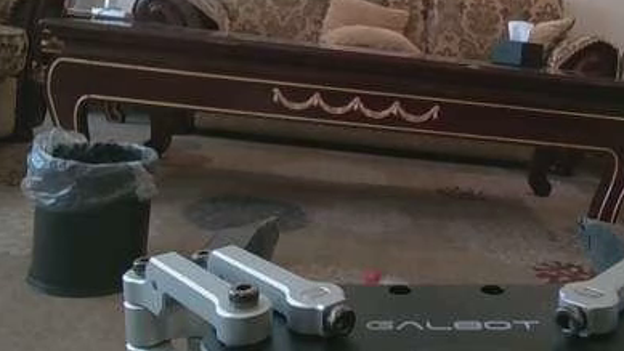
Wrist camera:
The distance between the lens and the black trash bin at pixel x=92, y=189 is 118.3 centimetres.
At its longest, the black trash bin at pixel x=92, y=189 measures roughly 33.3 centimetres.
